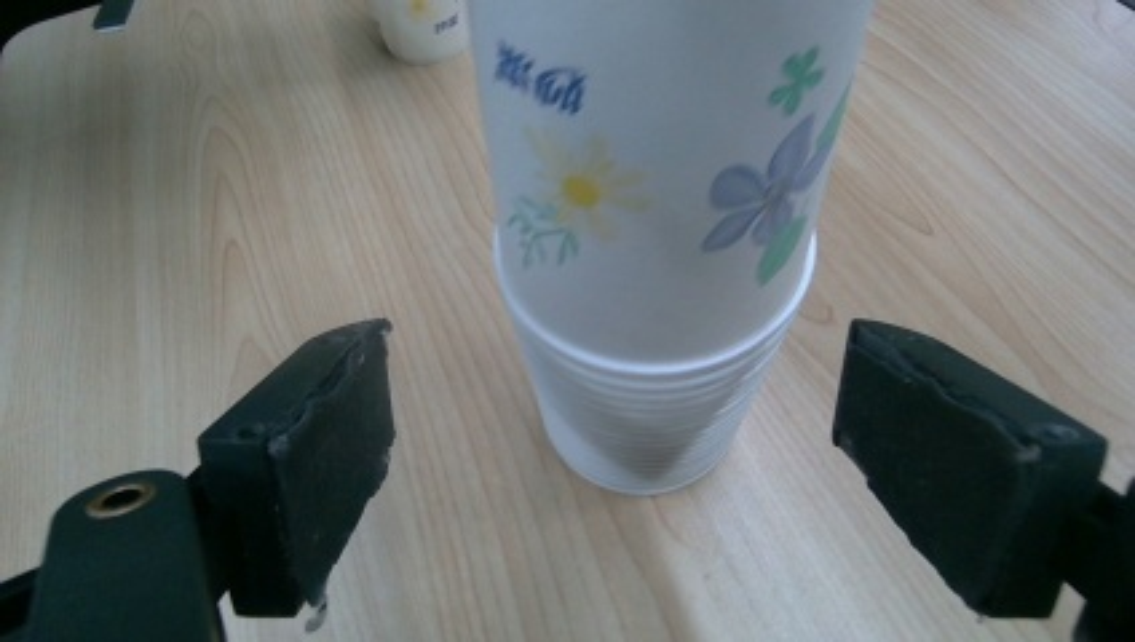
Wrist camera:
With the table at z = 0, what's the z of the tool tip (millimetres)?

The tips are 106 mm up.

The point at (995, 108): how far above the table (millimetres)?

It's 0 mm up.

